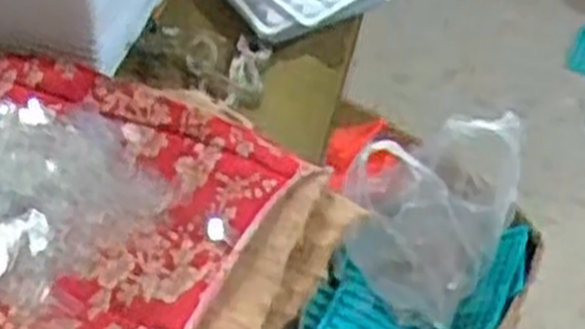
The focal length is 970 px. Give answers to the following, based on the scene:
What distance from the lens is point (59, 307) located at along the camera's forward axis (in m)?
0.426

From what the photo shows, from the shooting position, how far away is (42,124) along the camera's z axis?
0.486m

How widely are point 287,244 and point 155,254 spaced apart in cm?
6.0

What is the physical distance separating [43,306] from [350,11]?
26.2 centimetres

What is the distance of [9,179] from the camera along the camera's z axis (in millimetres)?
460

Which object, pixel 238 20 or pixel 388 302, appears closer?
pixel 238 20

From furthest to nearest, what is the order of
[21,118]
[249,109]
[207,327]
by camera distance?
[249,109] > [21,118] > [207,327]

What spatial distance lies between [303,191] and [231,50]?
4.44 inches

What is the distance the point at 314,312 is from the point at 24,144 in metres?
0.544

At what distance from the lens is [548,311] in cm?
127.4

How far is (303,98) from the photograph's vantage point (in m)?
0.547

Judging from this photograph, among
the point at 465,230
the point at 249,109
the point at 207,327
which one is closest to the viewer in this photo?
the point at 207,327

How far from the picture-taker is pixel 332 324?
3.196 feet

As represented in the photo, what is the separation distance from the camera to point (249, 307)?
427 mm

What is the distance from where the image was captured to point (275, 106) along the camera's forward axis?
21.47 inches

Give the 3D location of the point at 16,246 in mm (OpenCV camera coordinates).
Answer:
(-123, 37, 441)

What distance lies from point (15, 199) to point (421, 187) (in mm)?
506

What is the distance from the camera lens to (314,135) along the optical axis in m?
0.539

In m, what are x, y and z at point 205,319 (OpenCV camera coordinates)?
(-0.037, 0.066, 0.418)

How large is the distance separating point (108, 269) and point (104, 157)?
0.064 meters

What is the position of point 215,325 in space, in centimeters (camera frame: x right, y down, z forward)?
(-3.2, 6.8, 41.7)

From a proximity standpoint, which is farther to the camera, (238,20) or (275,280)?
(238,20)

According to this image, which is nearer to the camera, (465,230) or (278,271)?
(278,271)
